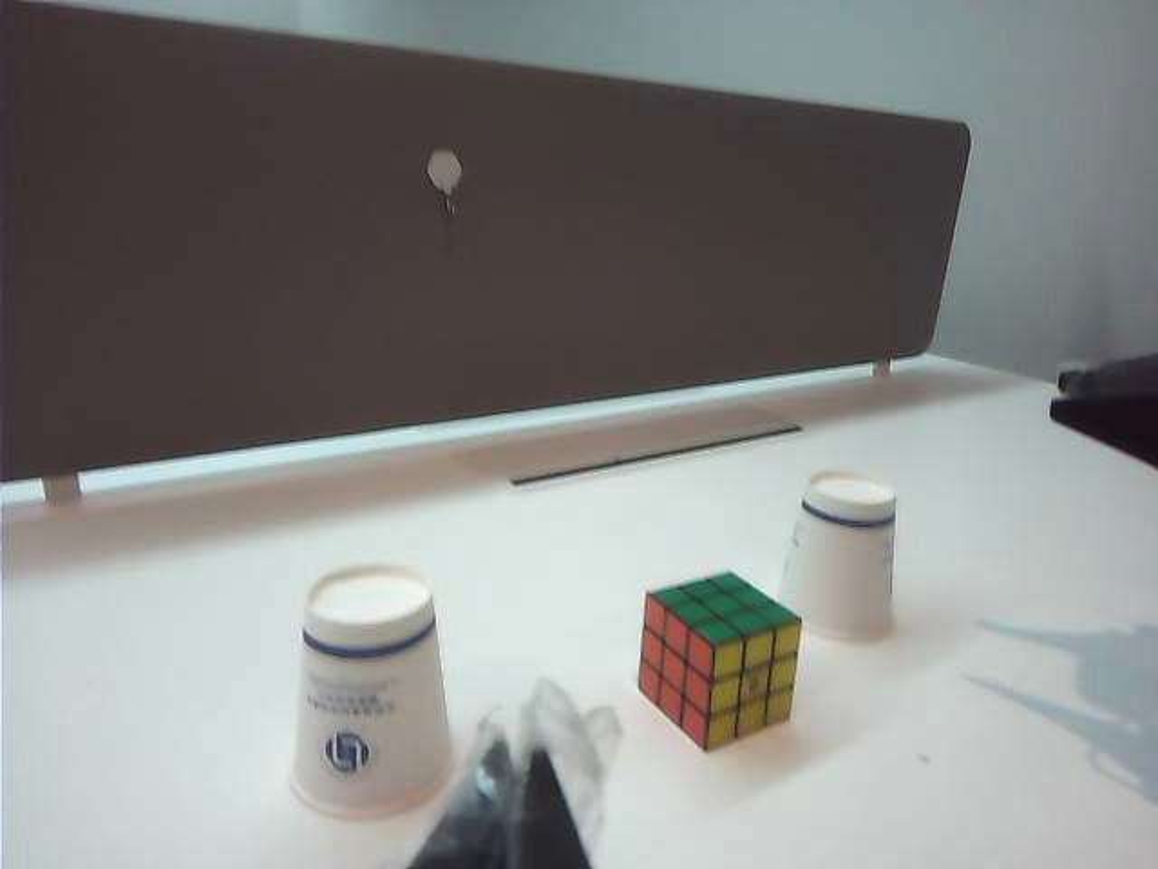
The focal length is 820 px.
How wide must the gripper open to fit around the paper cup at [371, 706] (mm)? 57 mm
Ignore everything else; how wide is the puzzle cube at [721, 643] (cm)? 7.8 cm
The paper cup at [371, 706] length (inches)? 4.0 in
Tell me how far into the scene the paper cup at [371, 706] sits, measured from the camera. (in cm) 33.2 cm
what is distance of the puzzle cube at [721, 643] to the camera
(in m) 0.379 m
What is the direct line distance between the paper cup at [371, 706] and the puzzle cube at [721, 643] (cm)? 15.6 cm
